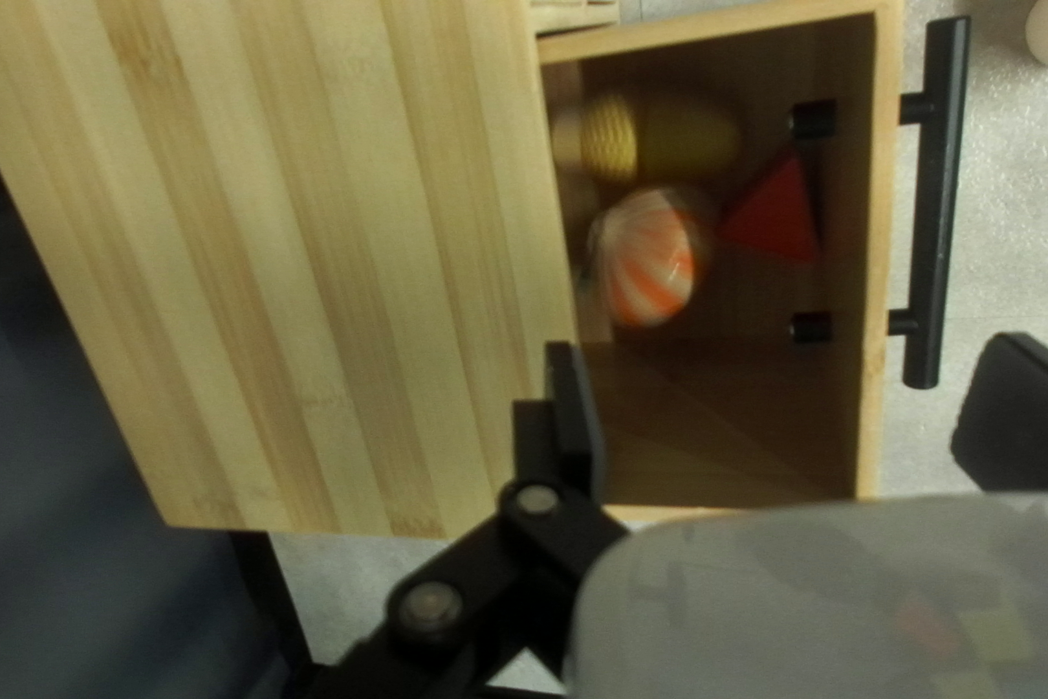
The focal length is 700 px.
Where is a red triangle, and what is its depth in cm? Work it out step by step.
Pixel: (774, 214)
Endpoints: (765, 253), (794, 153)
Apparent size = sqrt((794 - 765)^2 + (253 - 153)^2) = 104 px
Physical size ≈ 4.4 cm
Distance from the camera = focal length * physical size / apparent size = 700 * 4.4 / 104 = 29.6 cm
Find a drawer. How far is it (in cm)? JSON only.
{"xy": [878, 258], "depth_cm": 19.0}
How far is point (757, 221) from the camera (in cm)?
29.6
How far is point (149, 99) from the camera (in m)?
0.213
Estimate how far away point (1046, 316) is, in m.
0.317
